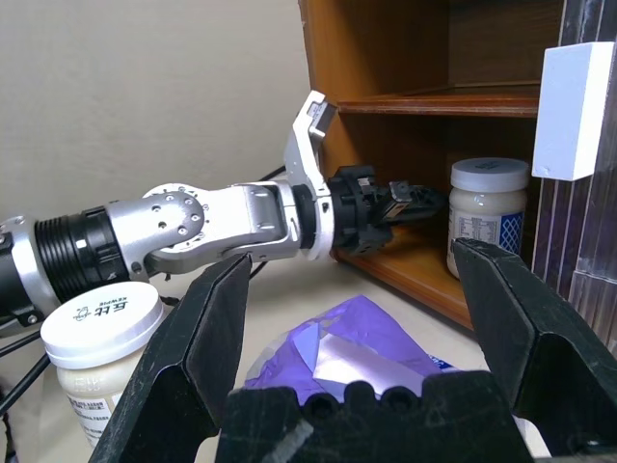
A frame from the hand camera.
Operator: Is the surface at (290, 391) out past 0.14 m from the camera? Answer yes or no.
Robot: No
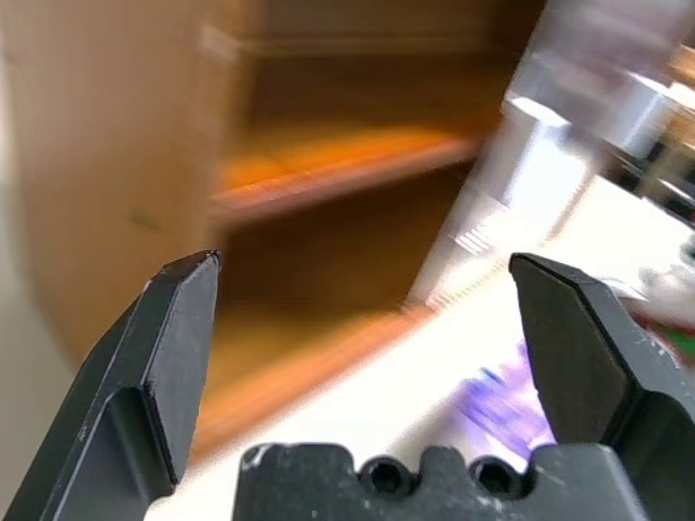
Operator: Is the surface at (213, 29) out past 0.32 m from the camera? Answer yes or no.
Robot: No
